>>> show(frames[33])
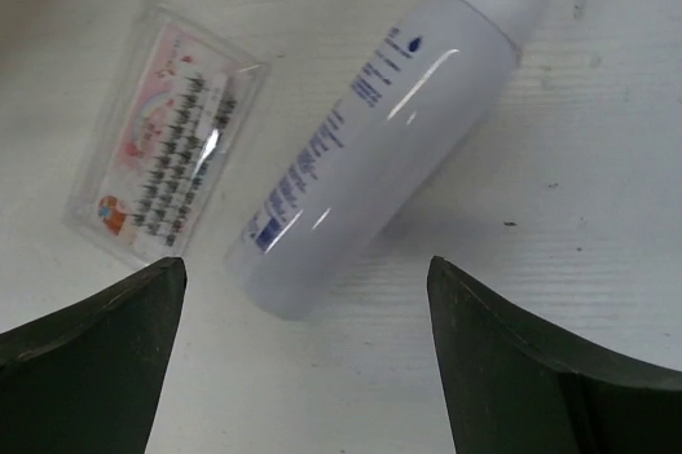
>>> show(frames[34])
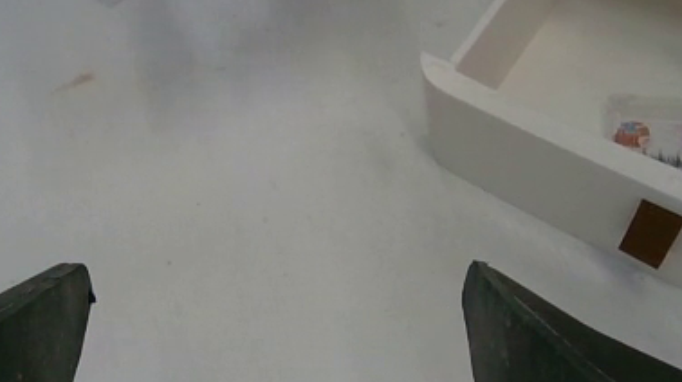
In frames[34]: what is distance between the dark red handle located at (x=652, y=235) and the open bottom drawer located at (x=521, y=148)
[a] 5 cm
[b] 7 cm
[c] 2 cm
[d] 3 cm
b
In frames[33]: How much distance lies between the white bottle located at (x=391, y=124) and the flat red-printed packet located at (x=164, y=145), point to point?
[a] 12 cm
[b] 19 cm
a
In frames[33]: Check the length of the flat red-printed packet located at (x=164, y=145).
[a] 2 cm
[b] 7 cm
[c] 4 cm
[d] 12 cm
d
